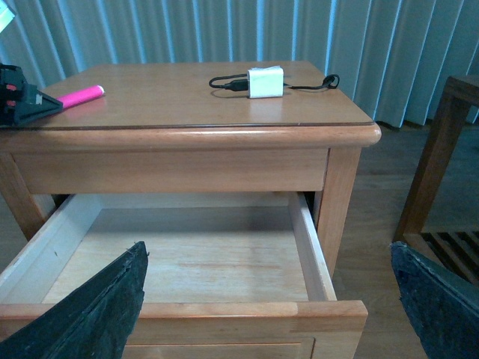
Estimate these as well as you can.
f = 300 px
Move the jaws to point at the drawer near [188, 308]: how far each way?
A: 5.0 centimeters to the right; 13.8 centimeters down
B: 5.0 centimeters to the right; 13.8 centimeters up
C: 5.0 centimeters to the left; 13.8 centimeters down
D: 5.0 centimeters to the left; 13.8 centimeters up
C
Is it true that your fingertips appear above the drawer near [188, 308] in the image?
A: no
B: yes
B
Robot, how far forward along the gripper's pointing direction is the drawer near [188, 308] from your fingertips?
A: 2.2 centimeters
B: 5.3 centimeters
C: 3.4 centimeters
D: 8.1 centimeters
D
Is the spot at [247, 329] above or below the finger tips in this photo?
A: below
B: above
A
